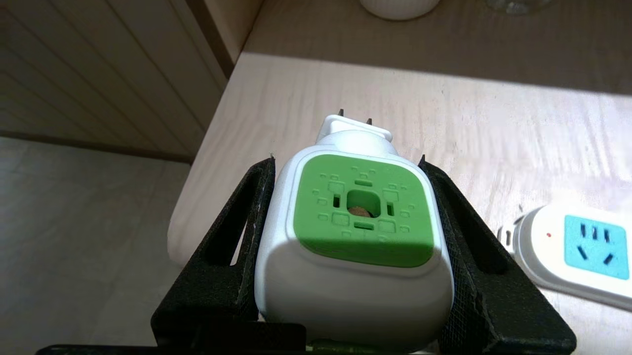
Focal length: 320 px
Checking: how far is the spot at pixel (224, 191) from my camera right now in millimeters?
272 millimeters.
Find the depth of the table located at (444, 113). In millimeters, please.
281 millimeters.
Which one is deeper in the image, the spot at pixel (471, 189) or the spot at pixel (78, 168)?
The spot at pixel (78, 168).
What depth would a depth sensor at the camera report for the spot at pixel (309, 94) in millimeters?
305 millimeters.
Determine whether the spot at pixel (543, 103) is positioned at a distance of less than 100 millimeters from the camera. (Y/N)
N.
Work out how far the spot at pixel (266, 171) is from the camera's viewpoint. In millimeters, please.
107 millimeters.
In the actual world, the table located at (444, 113) is how far from the spot at pixel (309, 94) in millimeters?
124 millimeters.
What's the distance to the spot at pixel (231, 18) from the camera position in millimeters?
297 millimeters.
